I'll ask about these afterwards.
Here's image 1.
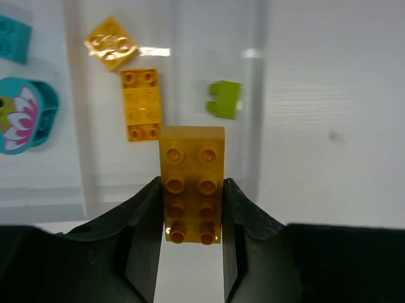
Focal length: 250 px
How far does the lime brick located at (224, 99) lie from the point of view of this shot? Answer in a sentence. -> The lime brick located at (224, 99) sits 8.5 in from the camera.
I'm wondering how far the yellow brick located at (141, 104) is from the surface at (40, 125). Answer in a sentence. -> The yellow brick located at (141, 104) lies at a distance from the surface at (40, 125) of about 3.4 in.
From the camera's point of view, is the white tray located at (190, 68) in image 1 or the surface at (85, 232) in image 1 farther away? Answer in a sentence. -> Of the surface at (85, 232) in image 1 and the white tray located at (190, 68) in image 1, the more remote from the camera is the white tray located at (190, 68) in image 1.
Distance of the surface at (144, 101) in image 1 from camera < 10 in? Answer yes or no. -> Yes.
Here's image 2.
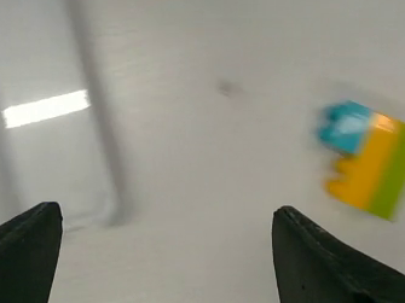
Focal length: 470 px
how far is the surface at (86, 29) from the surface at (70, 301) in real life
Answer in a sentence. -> The Euclidean distance from the surface at (70, 301) to the surface at (86, 29) measures 7.8 in.
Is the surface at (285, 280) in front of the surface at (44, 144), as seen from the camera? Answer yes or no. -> Yes.
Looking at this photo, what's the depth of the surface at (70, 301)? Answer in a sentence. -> Along the camera's viewing axis, the surface at (70, 301) is 13.4 in out.
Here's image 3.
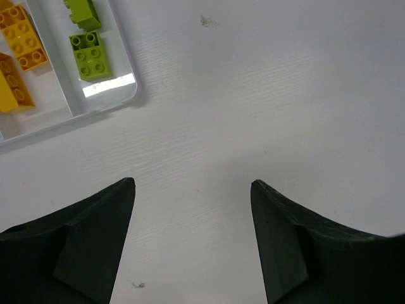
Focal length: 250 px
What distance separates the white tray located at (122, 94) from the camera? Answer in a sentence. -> The distance from the camera to the white tray located at (122, 94) is 11.7 in.
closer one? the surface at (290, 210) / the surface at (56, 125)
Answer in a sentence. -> Checking the surface at (290, 210) against the surface at (56, 125), the one with less depth is the surface at (290, 210).
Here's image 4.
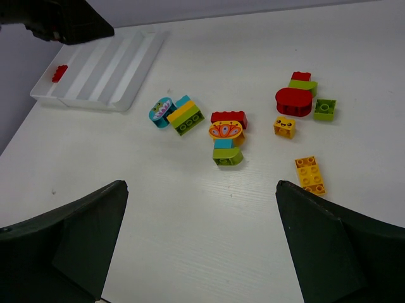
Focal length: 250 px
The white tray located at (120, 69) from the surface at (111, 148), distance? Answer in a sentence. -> The distance of the white tray located at (120, 69) from the surface at (111, 148) is about 9.6 in.
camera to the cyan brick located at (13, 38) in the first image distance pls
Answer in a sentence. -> The distance between the lens and the cyan brick located at (13, 38) in the first image is 7.6 in.
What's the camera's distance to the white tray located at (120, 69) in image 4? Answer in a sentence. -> The scene depth at the white tray located at (120, 69) in image 4 is 26.8 in.
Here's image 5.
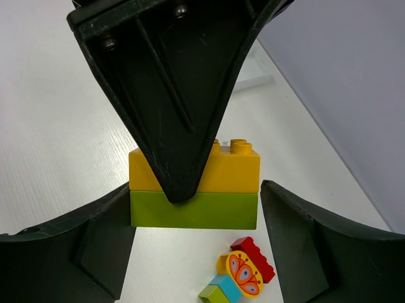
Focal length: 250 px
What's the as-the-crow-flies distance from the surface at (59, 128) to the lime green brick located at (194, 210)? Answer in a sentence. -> Measured in 3D, the distance from the surface at (59, 128) to the lime green brick located at (194, 210) is 11.9 in.
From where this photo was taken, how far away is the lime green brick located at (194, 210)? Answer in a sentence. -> The z-distance from the camera to the lime green brick located at (194, 210) is 4.9 in.
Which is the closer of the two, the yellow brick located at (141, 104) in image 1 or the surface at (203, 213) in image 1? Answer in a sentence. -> Between the yellow brick located at (141, 104) in image 1 and the surface at (203, 213) in image 1, the one closer to the camera is the surface at (203, 213) in image 1.
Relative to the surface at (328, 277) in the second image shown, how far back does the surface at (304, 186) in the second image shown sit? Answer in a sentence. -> From the camera, the surface at (304, 186) in the second image shown is more distant than the surface at (328, 277) in the second image shown by 9.8 in.
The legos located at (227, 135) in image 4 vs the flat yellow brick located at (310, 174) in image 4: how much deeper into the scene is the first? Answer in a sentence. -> The camera's distance to the legos located at (227, 135) in image 4 is greater than its distance to the flat yellow brick located at (310, 174) in image 4 by 2.6 in.
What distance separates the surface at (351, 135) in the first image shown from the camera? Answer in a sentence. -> The surface at (351, 135) in the first image shown sits 10.9 in from the camera.
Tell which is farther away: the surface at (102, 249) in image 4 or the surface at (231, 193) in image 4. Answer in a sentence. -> For the surface at (102, 249) in image 4 versus the surface at (231, 193) in image 4, the deeper object is the surface at (231, 193) in image 4.
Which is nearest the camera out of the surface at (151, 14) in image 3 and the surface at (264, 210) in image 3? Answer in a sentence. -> Of the surface at (151, 14) in image 3 and the surface at (264, 210) in image 3, the shallower in depth is the surface at (264, 210) in image 3.
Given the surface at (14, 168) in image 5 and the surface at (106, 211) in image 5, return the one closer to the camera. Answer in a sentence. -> From the camera's viewpoint, the closer of the surface at (14, 168) in image 5 and the surface at (106, 211) in image 5 is the surface at (106, 211) in image 5.
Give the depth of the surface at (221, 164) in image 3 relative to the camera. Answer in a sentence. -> The estimated depth of the surface at (221, 164) in image 3 from the camera is 12.6 in.
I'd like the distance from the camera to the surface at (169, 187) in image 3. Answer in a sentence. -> The distance between the lens and the surface at (169, 187) in image 3 is 12.6 in.
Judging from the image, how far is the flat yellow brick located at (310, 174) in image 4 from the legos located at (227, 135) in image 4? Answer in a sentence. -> A string stretched from the flat yellow brick located at (310, 174) in image 4 to the legos located at (227, 135) in image 4 would measure 5.9 in.
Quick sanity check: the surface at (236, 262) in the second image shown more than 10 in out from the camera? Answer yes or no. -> Yes.
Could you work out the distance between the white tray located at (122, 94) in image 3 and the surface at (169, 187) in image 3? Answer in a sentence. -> The white tray located at (122, 94) in image 3 and the surface at (169, 187) in image 3 are 5.1 in apart.
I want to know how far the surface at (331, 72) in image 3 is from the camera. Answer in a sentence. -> In camera coordinates, the surface at (331, 72) in image 3 has a depth of 12.2 in.
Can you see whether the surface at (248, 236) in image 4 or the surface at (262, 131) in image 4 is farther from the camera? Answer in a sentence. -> Between the surface at (248, 236) in image 4 and the surface at (262, 131) in image 4, the object deeper in the scene is the surface at (262, 131) in image 4.
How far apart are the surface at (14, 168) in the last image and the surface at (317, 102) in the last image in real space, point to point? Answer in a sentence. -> A straight line from the surface at (14, 168) in the last image to the surface at (317, 102) in the last image would be 23.4 in long.
